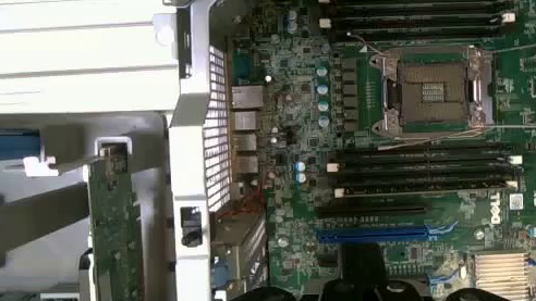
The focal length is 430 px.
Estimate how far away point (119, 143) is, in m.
0.332
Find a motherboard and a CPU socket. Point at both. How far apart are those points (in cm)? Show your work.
Motherboard: at (421, 120), depth ≈ 35.3 cm
CPU socket: at (435, 86), depth ≈ 35.4 cm
Difference across the image ≈ 3.0 cm
Depth difference = 35.4 - 35.3 = 0.1 cm
Straight-line distance = sqrt(difference across the image^2 + depth difference^2) = sqrt(3.0^2 + 0.1^2) = 3.0 cm
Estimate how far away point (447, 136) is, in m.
0.351
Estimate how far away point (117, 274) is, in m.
0.321
